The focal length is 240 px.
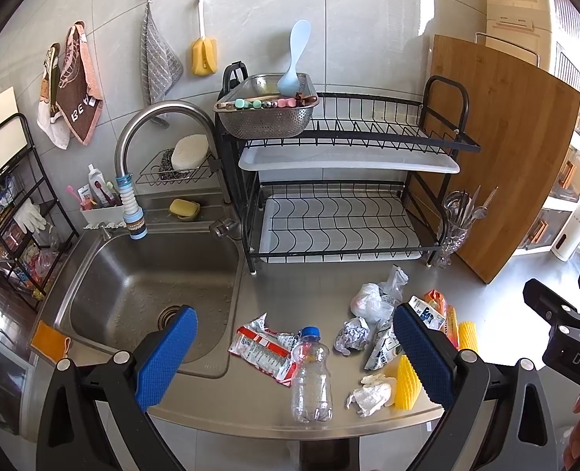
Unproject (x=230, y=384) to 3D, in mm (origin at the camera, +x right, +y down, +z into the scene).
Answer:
(-102, 250, 341)

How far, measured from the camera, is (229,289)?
73.5cm

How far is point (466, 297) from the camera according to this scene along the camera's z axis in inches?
16.65

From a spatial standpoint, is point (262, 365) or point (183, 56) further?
point (183, 56)

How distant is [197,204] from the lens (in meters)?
0.658

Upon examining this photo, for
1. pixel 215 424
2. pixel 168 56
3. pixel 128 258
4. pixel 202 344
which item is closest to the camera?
pixel 215 424

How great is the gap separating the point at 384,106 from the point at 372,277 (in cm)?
40.5

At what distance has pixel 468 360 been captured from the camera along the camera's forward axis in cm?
6.0

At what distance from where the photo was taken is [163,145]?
0.551 metres

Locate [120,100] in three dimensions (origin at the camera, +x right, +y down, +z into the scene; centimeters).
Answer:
(-46.0, -36.6, 45.2)

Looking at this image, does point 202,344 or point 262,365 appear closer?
point 262,365

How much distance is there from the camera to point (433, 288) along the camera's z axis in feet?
1.476

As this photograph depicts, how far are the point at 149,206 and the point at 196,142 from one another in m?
0.362

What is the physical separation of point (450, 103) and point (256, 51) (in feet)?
1.426

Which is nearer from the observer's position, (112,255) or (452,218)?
(452,218)

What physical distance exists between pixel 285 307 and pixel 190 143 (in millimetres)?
399

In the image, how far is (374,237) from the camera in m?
0.515

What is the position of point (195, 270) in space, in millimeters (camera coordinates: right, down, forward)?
(-312, 116, 749)

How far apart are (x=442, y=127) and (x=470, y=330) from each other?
1.400 ft

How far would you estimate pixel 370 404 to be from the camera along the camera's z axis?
28.4 cm

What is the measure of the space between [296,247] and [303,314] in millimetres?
142

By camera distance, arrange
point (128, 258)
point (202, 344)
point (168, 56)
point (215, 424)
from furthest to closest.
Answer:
point (128, 258), point (202, 344), point (168, 56), point (215, 424)

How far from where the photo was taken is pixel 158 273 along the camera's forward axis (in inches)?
29.87
